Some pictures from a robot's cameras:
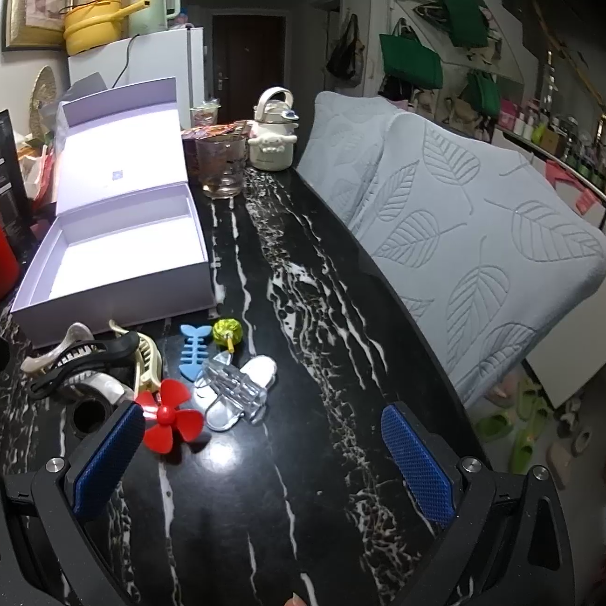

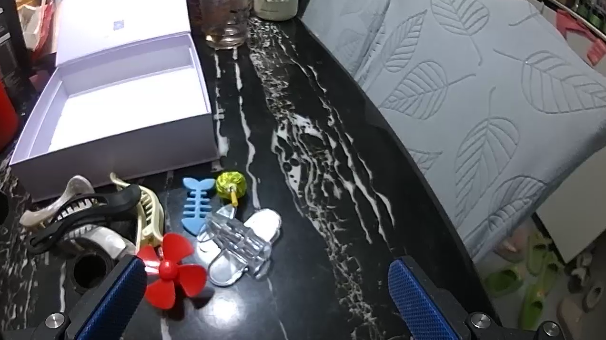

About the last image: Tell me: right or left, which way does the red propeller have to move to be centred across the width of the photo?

right

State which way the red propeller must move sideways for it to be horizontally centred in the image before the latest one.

right

